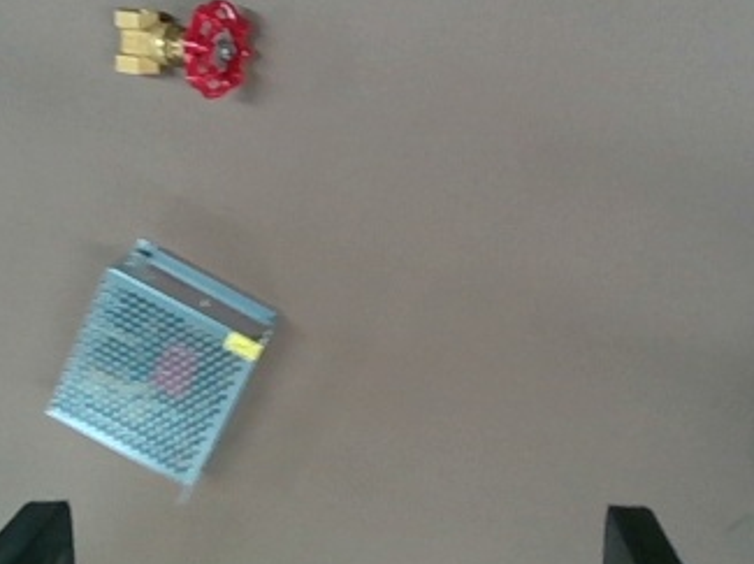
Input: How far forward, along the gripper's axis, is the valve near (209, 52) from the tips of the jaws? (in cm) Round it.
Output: 31 cm.
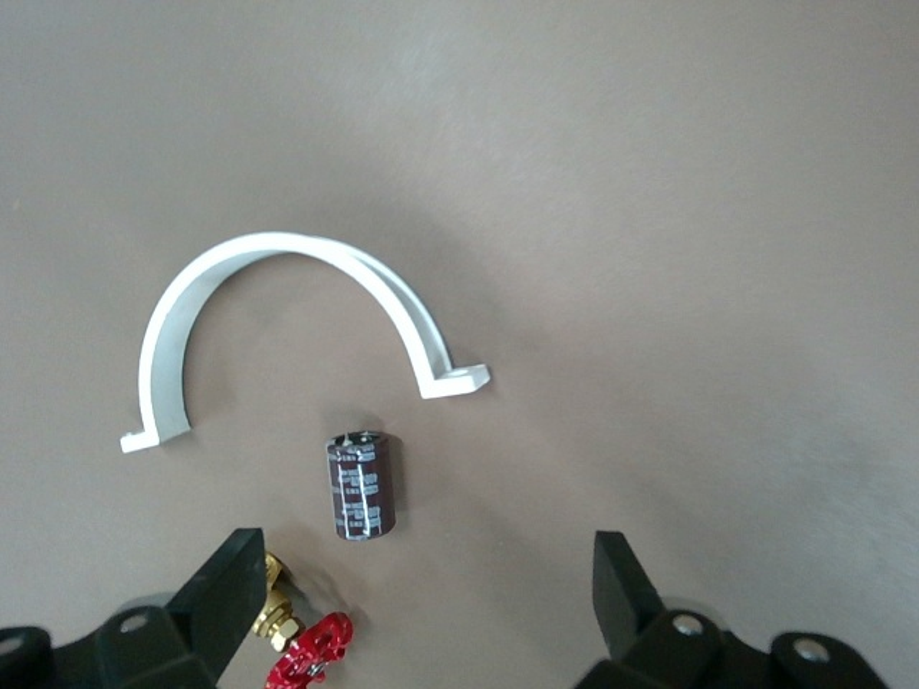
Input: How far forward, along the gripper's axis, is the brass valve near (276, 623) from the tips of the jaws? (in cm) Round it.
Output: 12 cm.
